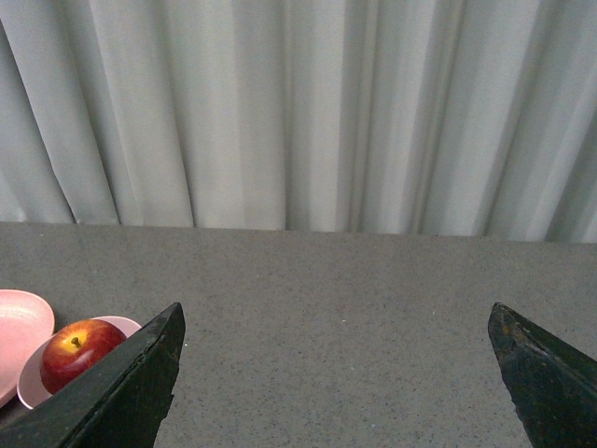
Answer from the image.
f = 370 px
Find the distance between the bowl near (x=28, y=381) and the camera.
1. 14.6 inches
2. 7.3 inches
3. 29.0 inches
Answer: 1
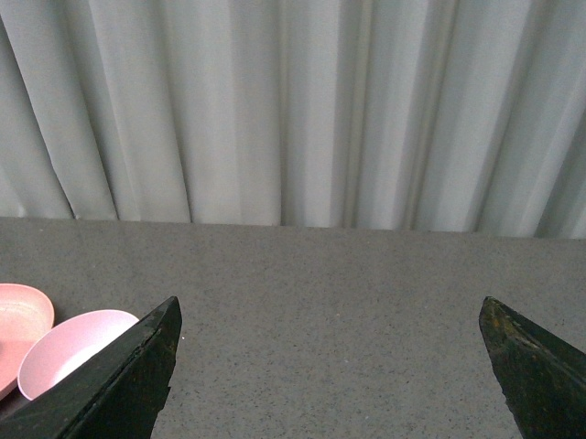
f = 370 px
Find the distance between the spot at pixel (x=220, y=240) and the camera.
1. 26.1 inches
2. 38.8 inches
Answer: 1
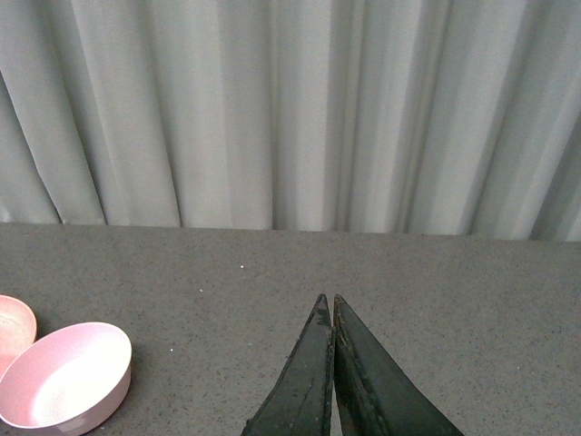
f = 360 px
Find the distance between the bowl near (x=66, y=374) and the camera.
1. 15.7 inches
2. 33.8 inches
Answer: 1
